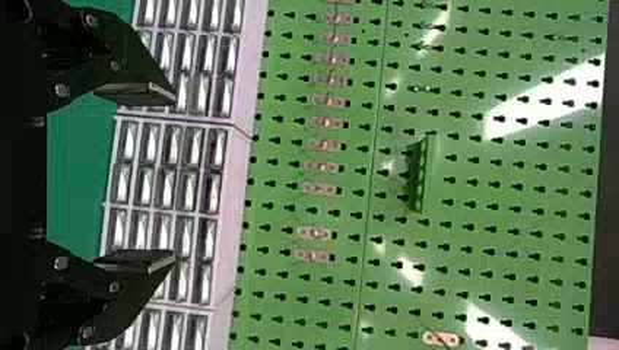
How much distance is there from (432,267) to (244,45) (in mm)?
604

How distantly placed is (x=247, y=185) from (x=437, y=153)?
16.26 inches

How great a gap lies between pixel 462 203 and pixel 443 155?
0.115 metres

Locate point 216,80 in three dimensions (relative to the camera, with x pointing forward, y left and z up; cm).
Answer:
(57.3, 17.2, 17.7)

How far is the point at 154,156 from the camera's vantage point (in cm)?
56.7

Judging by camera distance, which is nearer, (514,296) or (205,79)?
(205,79)

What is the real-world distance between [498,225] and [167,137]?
709mm

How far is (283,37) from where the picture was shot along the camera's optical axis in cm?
74.1

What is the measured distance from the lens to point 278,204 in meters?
0.714

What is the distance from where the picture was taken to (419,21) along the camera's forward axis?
2.383 ft

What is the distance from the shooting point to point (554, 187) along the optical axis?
0.691 metres

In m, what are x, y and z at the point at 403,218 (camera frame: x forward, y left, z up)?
(0.712, -0.209, -0.091)

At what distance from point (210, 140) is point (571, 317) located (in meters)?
0.836

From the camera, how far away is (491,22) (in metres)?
0.719

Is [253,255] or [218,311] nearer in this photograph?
[218,311]

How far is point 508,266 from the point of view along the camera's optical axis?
2.250 ft

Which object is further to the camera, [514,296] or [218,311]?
[514,296]

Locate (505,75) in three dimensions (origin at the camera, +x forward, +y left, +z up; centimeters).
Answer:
(71.9, -44.9, 23.7)

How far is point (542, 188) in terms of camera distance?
27.48 inches

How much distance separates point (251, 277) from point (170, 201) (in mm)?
263

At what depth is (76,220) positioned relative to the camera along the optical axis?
514 millimetres
